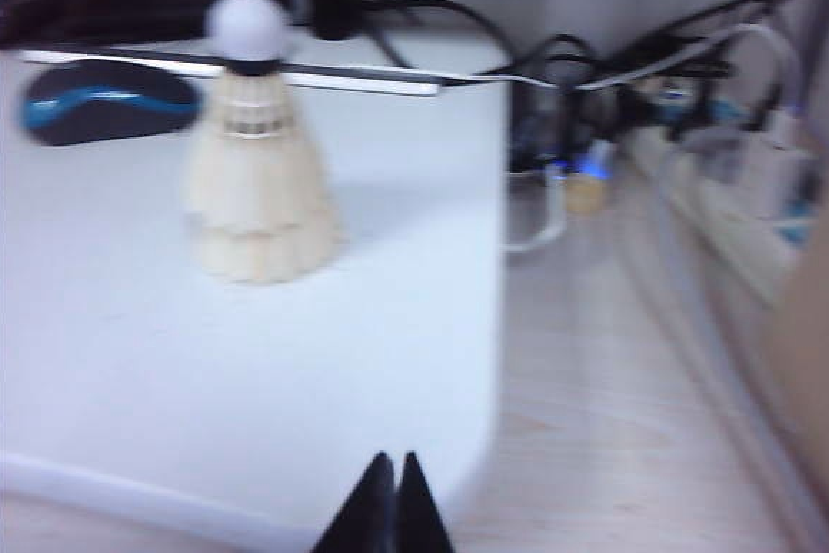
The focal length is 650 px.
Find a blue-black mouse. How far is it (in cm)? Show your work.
Pixel: (83, 102)
Edges: (105, 61), (114, 137)
Span in the image = √((114 − 105)² + (137 − 61)²) = 77 px
Actual span ≈ 4.4 cm
Depth = focal length × actual span ÷ span in the image = 650 × 4.4 ÷ 77 = 37.1 cm
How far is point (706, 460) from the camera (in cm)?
27.8
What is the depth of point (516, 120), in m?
0.45
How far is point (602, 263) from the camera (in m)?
0.39
